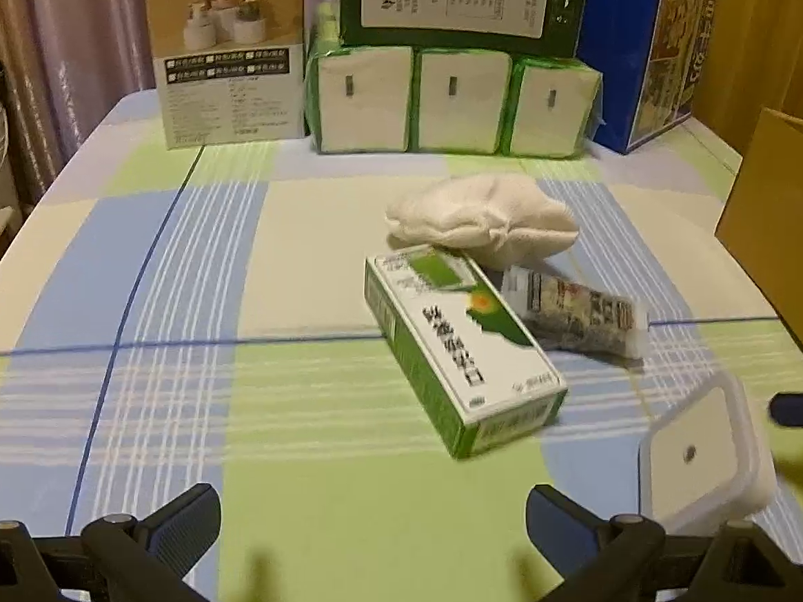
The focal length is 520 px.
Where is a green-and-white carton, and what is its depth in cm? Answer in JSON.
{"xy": [485, 383], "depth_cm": 21.8}
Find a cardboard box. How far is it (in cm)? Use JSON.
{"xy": [225, 7], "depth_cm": 32.7}
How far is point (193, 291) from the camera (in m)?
0.296
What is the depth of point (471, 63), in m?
0.358
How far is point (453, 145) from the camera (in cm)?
41.5
